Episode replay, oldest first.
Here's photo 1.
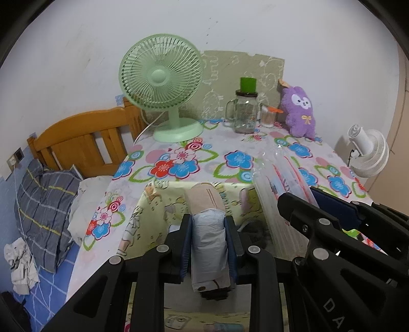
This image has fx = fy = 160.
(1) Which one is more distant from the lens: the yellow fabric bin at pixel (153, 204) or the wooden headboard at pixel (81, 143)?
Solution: The wooden headboard
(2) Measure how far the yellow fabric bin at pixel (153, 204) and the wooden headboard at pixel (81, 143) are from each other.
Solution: 724 mm
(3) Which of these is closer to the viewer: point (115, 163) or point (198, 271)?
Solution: Point (198, 271)
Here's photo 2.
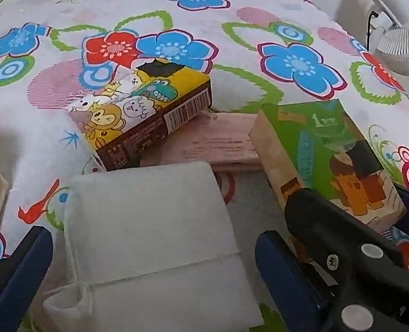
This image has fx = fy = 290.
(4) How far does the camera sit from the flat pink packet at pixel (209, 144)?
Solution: 157 mm
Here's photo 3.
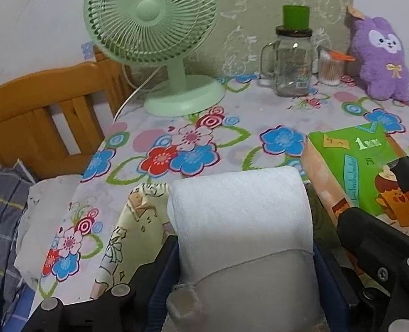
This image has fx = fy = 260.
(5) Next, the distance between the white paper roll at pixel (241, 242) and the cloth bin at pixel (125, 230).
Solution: 105 mm
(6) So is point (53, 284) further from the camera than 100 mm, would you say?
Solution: Yes
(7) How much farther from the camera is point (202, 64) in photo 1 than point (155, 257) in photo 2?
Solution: 213 mm
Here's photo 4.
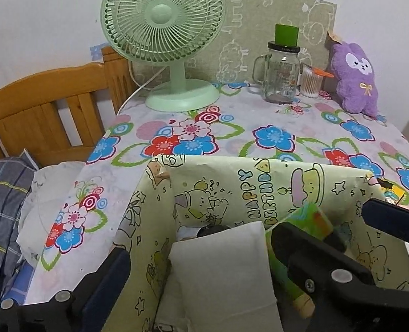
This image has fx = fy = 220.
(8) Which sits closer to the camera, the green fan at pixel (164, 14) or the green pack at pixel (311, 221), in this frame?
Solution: The green pack
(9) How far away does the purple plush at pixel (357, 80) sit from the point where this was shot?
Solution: 440 mm
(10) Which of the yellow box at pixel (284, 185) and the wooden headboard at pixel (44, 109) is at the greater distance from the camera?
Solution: The wooden headboard
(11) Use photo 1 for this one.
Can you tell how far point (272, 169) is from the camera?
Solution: 137 mm
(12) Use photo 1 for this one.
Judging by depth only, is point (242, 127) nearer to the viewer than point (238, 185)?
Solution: No
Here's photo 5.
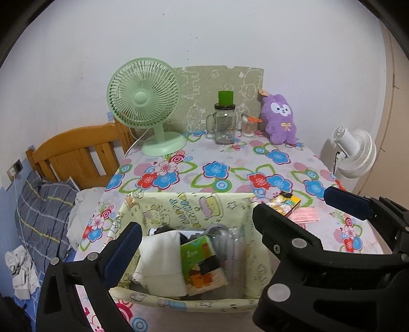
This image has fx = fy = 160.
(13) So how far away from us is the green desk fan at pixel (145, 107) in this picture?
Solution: 368 mm
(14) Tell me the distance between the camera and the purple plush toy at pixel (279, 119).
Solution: 514 mm
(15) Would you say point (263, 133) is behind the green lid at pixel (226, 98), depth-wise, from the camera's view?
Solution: Yes
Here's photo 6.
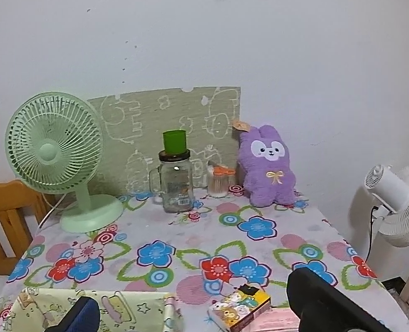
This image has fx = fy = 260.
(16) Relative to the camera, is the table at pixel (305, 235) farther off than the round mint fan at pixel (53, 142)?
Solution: Yes
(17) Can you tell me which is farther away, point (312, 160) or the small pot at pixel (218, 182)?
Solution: Point (312, 160)
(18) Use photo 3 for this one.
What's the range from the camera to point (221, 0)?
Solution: 490 mm
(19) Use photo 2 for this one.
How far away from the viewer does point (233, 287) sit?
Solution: 96 mm
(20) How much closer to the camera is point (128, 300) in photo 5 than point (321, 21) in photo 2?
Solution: 202 mm
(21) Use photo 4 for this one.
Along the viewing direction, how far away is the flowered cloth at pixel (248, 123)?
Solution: 411 mm
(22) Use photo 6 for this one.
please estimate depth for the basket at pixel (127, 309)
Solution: 233 mm
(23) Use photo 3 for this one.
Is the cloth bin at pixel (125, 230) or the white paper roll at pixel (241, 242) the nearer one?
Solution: The white paper roll
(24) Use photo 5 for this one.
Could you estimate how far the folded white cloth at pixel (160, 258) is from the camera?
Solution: 175 mm
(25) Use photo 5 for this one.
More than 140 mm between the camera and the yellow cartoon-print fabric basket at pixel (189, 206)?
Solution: Yes
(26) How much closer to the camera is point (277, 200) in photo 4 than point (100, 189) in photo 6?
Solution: 513 mm
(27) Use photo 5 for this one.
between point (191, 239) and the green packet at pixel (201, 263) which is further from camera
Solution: Point (191, 239)
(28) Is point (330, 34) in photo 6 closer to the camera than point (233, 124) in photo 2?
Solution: No
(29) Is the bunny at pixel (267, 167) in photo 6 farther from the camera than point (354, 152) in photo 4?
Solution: Yes
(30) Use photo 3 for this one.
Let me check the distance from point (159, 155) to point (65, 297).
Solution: 245 mm
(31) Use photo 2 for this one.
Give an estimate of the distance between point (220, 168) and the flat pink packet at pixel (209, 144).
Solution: 15 mm
